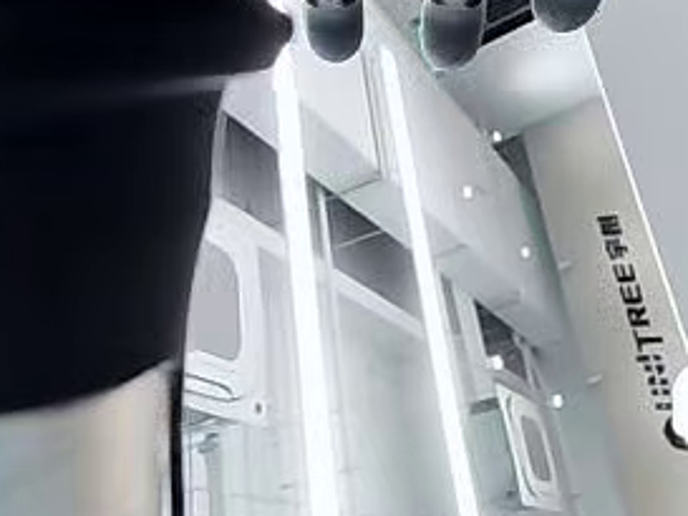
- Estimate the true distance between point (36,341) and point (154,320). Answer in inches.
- 0.5 inches
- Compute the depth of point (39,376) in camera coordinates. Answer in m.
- 0.082 metres
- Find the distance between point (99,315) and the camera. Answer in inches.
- 3.3 inches
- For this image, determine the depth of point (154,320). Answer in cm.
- 8.8 centimetres
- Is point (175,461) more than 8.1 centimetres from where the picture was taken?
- yes
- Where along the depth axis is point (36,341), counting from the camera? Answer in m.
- 0.081 metres
